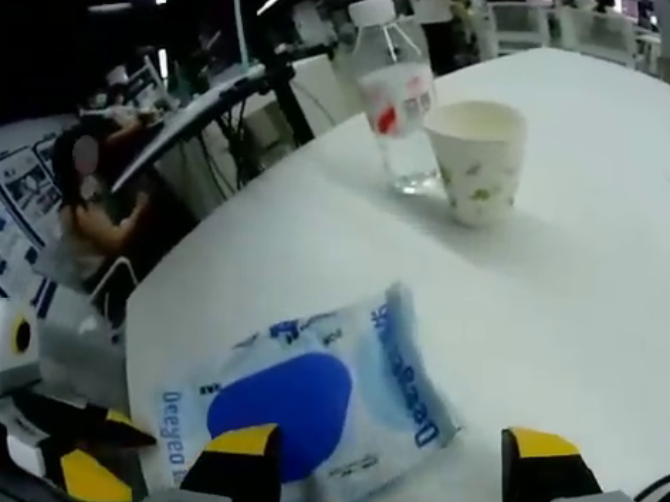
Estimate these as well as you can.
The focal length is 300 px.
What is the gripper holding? Nothing is clearly held
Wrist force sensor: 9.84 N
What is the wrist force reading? 9.84 N
For the log: distance between the round white desk @ (598, 219) and the blue oval lid @ (297, 400)? About 26.0 centimeters.
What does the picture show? A white table with a blue and white plastic pack, a clear bottle and a paper cup on it, with yellow-and-black gripper tips in front and a person sitting in the background.
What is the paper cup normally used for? Holding drinks
